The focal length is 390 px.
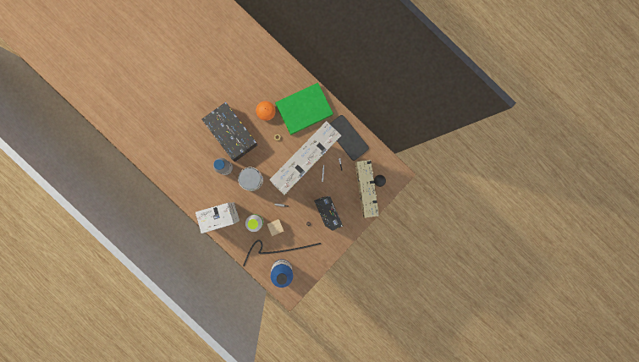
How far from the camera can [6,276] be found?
1.952 metres

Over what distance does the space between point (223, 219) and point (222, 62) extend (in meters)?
0.533

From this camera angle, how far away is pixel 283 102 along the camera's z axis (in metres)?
1.253

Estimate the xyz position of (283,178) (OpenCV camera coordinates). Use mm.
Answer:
(-89, -6, 948)

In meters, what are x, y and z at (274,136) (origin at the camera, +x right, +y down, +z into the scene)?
(-0.147, -0.146, 1.262)

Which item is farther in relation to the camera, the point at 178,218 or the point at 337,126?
the point at 178,218

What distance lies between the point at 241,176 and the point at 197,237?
836 mm

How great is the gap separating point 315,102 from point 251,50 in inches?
10.91

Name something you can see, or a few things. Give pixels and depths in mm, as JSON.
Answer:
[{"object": "bottle", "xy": [282, 273], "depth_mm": 1114}, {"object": "box", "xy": [304, 108], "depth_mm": 1258}, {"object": "cube", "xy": [275, 227], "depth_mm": 1220}]

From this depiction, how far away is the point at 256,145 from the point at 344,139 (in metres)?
0.290

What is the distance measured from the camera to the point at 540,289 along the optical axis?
87.33 inches

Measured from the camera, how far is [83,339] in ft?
6.481

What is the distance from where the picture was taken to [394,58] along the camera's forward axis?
1.317m

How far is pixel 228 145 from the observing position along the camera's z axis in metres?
1.191

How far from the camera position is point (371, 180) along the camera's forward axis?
1259 millimetres

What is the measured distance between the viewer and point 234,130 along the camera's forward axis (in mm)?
1195

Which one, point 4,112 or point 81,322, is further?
point 81,322
